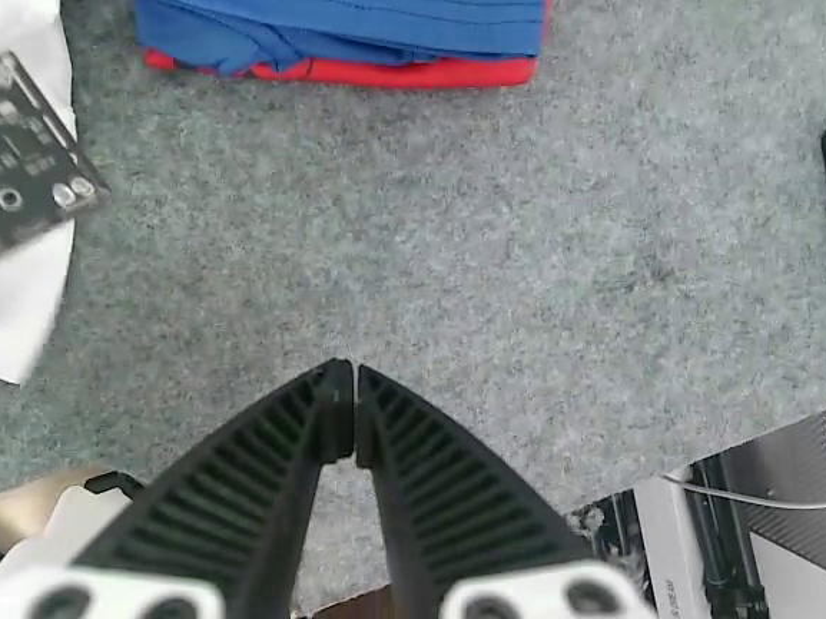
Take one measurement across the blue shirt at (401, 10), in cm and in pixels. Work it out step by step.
Real size ≈ 14.5 cm
Endpoints: (136, 10), (548, 10)
Size in pixels = 548 - 136 = 412 px
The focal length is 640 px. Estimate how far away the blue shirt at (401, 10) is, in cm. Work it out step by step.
Depth = focal length · real size / size in pixels = 640 · 14.5 / 412 = 22.5 cm
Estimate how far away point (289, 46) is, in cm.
23.1
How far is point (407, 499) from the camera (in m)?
0.094
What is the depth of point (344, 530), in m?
0.284
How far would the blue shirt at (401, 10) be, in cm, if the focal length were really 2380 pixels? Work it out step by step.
Depth = focal length · real size / size in pixels = 2380 · 14.5 / 412 = 83.8 cm
